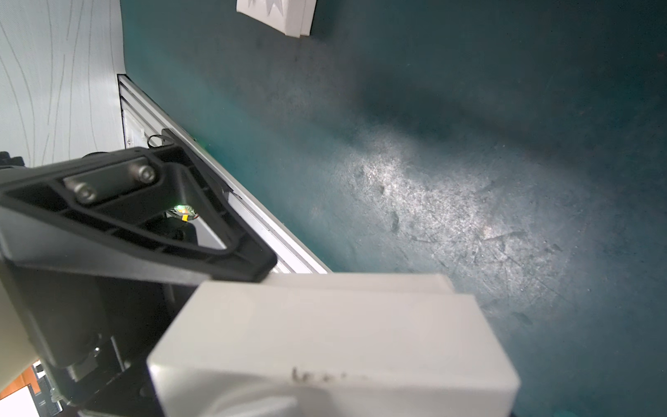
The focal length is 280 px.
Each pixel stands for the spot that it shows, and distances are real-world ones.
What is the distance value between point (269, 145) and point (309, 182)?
0.237ft

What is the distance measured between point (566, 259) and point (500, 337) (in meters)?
0.077

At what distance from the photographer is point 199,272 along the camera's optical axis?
81mm

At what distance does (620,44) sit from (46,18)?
28.78 inches

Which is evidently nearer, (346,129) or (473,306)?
(473,306)

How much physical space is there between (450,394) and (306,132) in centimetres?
26.9

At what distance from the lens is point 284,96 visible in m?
0.301

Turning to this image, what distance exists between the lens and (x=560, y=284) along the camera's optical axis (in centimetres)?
19.5

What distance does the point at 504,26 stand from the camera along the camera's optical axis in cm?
17.7

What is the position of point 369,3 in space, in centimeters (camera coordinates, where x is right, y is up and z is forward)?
(2.9, 15.5, 22.2)

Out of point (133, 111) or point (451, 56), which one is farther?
point (133, 111)

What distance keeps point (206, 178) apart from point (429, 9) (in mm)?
191

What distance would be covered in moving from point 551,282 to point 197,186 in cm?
22.8

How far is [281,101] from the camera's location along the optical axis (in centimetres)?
30.5

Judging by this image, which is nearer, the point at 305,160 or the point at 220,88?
the point at 305,160

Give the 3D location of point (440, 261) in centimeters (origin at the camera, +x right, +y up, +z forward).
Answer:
(9.0, -4.2, 24.2)

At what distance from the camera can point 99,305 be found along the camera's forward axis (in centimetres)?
10.7

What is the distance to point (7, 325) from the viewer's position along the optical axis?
9.7 centimetres

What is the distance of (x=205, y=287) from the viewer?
77 millimetres

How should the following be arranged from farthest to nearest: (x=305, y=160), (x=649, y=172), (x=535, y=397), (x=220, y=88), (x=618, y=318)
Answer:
1. (x=220, y=88)
2. (x=305, y=160)
3. (x=535, y=397)
4. (x=618, y=318)
5. (x=649, y=172)

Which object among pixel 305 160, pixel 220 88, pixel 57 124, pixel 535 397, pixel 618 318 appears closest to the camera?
pixel 618 318

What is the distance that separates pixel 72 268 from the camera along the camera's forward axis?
8.2 centimetres

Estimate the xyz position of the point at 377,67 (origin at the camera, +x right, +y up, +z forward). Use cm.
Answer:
(3.6, 11.0, 23.1)
